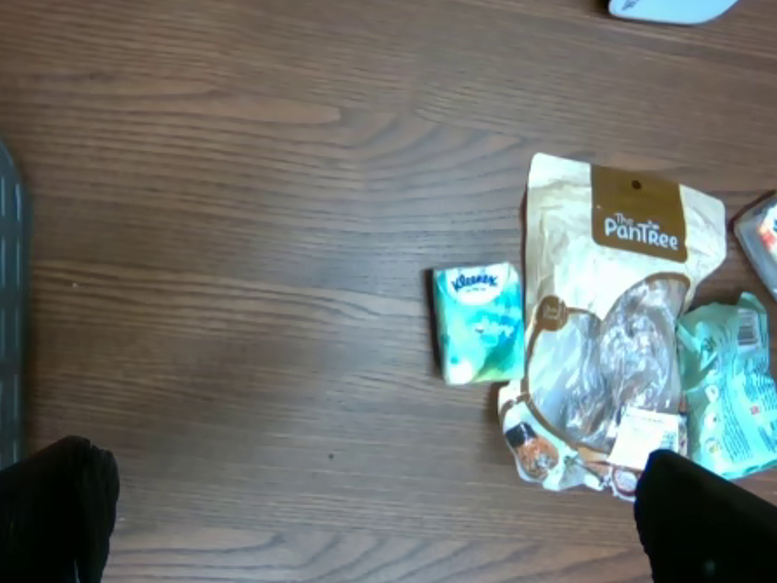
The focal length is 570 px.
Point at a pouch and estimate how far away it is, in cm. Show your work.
Position in the image: (628, 235)
Opposite edges: (589, 486), (633, 171)
Span in the image = √((633 − 589)² + (486 − 171)²) = 318 px
Actual span ≈ 22.1 cm
Depth = focal length × actual span / span in the image = 570 × 22.1 / 318 = 39.6 cm
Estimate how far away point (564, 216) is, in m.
0.38
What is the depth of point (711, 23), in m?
0.42
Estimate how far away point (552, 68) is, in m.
0.41
